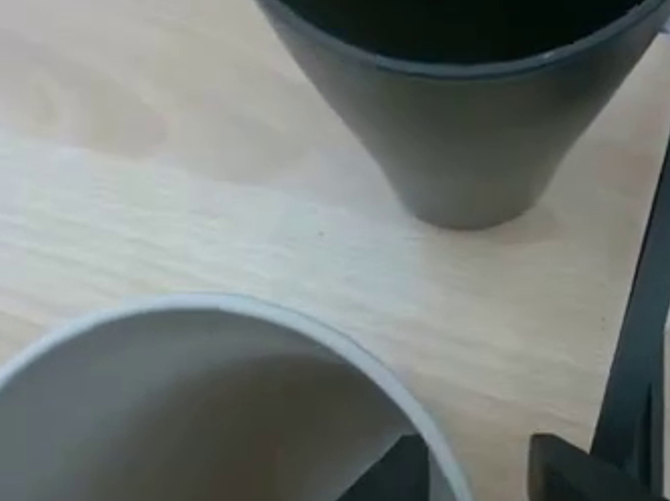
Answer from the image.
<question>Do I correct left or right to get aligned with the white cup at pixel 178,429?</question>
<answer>I'd say left.</answer>
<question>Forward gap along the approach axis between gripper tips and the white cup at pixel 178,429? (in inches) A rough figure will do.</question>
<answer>Estimated 1in.</answer>
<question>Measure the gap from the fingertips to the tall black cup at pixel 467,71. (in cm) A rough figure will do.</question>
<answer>The fingertips are 6cm from the tall black cup at pixel 467,71.</answer>
